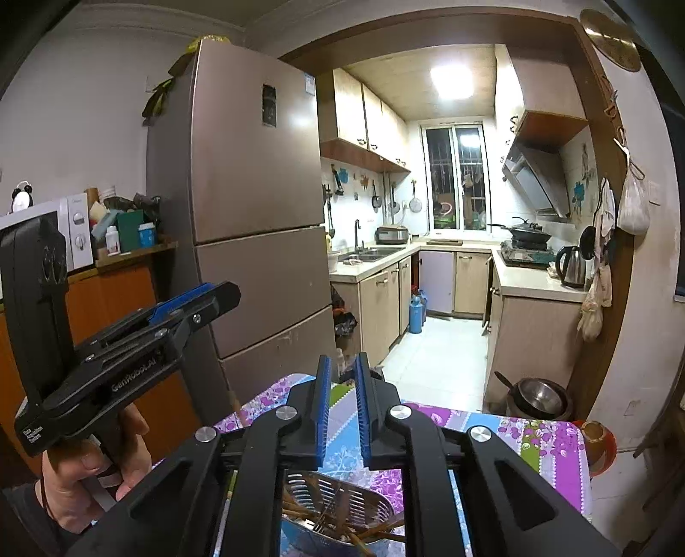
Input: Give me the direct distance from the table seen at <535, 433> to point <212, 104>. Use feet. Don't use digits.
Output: four feet
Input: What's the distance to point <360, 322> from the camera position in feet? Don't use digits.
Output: five feet
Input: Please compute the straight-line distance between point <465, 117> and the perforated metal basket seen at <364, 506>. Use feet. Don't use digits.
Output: eleven feet
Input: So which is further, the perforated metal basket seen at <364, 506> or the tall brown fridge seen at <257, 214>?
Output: the tall brown fridge
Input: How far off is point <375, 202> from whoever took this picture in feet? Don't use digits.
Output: nine feet
